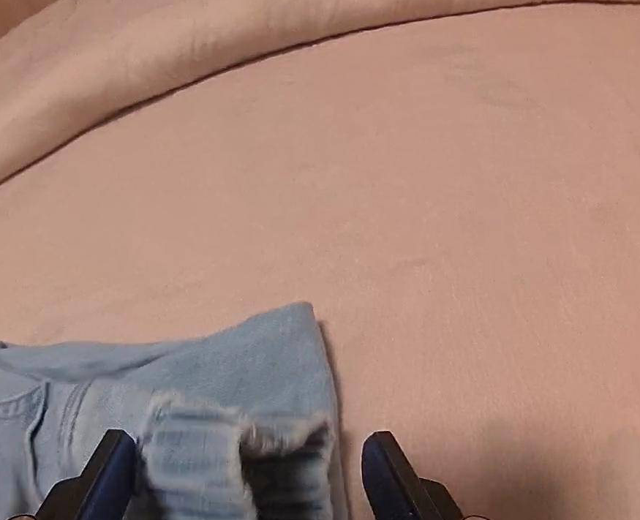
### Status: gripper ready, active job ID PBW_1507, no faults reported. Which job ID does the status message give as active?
The active job ID is PBW_1507.

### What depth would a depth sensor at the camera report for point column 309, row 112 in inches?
Roughly 12.4 inches

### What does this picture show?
A piece of light blue denim with a frayed edge lies on a pinkish-beige fabric surface, with two dark gripper fingers reaching in from the bottom.

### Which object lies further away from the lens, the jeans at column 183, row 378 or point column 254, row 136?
Point column 254, row 136

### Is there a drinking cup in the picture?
No, there isn't.

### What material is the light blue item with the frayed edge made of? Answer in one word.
Denim

